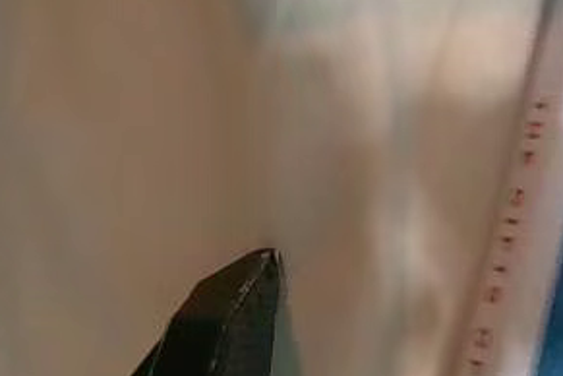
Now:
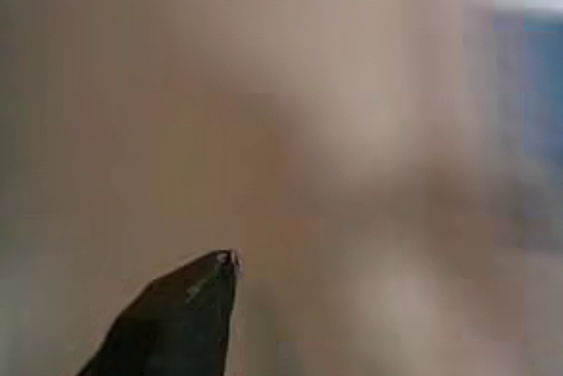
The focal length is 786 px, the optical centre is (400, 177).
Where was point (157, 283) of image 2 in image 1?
on the gripper
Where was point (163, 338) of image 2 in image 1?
on the gripper
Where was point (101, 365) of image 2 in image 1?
on the gripper
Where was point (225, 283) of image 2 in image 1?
on the gripper
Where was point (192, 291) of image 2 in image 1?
on the gripper
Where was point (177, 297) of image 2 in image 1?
on the gripper
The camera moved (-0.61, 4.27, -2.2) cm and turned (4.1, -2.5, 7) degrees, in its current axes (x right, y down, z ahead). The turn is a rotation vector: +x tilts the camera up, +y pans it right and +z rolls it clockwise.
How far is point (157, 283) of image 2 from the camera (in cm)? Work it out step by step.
Same point in image 1: it moves with the camera, so can't triangulate
Estimated depth: about 9.5 cm
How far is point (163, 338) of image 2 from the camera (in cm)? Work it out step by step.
Same point in image 1: it moves with the camera, so can't triangulate
Estimated depth: about 8.1 cm
